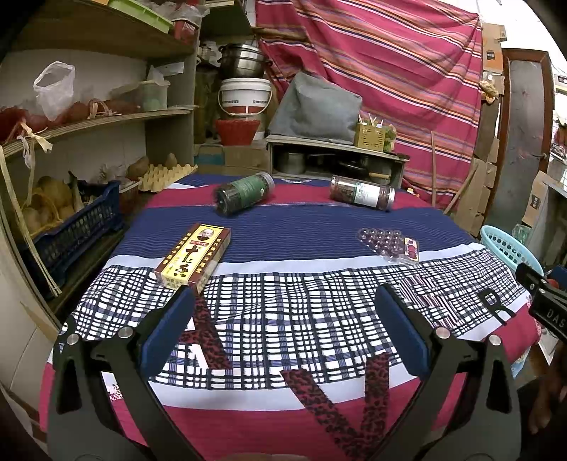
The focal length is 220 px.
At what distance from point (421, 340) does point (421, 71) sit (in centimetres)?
179.0

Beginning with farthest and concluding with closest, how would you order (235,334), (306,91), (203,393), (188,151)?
1. (306,91)
2. (188,151)
3. (235,334)
4. (203,393)

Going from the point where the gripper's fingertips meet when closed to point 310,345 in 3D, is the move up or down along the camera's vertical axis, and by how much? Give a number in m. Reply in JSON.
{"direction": "down", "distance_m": 0.078}

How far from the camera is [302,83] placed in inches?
39.66

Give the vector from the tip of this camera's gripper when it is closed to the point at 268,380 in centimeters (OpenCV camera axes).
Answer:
(-1.2, 9.5, 2.1)

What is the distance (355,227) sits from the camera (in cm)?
39.3

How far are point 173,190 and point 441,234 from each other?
1.997ft

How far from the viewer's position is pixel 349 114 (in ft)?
3.325

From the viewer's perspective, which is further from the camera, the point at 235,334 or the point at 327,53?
the point at 327,53

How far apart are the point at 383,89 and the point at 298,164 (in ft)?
2.768

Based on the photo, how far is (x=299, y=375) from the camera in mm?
157

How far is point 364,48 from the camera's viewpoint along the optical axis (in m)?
1.015

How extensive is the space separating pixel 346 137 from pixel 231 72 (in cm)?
73.8

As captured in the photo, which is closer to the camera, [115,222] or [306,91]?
[115,222]

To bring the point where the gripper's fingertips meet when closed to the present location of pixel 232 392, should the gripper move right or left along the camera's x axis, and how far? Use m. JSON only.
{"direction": "left", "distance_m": 0.041}

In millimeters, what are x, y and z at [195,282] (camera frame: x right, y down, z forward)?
(-95, 61, 219)

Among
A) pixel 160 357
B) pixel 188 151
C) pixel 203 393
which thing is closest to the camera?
pixel 160 357

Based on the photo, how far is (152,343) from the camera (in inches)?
2.39

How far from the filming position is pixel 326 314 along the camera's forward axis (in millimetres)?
219

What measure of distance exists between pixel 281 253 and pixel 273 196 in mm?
211

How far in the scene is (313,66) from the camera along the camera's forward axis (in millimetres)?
1116

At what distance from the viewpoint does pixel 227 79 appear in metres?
1.012

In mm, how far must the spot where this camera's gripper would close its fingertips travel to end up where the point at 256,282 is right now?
134

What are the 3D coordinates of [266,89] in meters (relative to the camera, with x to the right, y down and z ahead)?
(-0.096, -0.784, 1.084)

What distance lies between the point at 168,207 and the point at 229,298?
0.915 feet

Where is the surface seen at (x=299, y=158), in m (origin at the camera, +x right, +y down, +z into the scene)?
(0.088, -0.369, 1.160)
